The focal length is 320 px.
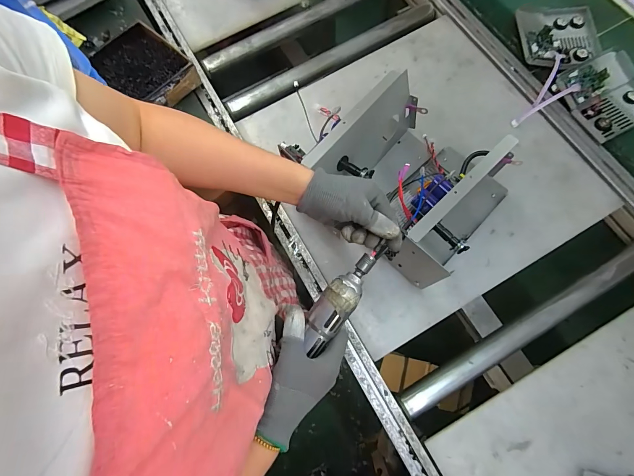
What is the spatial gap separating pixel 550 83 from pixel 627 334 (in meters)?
0.52

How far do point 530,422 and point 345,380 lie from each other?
834mm

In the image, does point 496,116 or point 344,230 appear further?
point 496,116

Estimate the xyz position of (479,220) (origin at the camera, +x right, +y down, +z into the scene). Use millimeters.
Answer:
(322, -35, 638)

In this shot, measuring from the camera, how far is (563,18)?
29.35 inches

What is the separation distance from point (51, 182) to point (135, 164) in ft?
0.18

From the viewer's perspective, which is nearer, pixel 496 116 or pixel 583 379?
pixel 583 379

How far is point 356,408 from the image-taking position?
1.24 m

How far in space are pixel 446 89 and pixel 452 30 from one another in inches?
7.58

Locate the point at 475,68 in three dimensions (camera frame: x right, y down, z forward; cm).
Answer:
(37.8, -40.5, 77.0)

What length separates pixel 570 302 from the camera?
607 mm

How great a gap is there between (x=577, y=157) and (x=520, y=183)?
14.6 cm

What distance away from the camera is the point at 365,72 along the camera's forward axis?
75.3 cm

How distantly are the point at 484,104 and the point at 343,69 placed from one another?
32.8cm

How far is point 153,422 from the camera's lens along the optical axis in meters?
0.19

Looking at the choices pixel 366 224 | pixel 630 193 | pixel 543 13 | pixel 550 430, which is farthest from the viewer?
pixel 543 13

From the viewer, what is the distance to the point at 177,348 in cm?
21.3

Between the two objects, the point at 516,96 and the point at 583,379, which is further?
the point at 516,96

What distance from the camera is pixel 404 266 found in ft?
1.91

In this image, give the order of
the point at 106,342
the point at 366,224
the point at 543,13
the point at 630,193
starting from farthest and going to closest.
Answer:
the point at 543,13 → the point at 630,193 → the point at 366,224 → the point at 106,342

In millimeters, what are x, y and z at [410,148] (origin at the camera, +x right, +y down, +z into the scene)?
(197, -189, 683)

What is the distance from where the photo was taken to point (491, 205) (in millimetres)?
643

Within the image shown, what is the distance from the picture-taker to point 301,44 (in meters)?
0.99
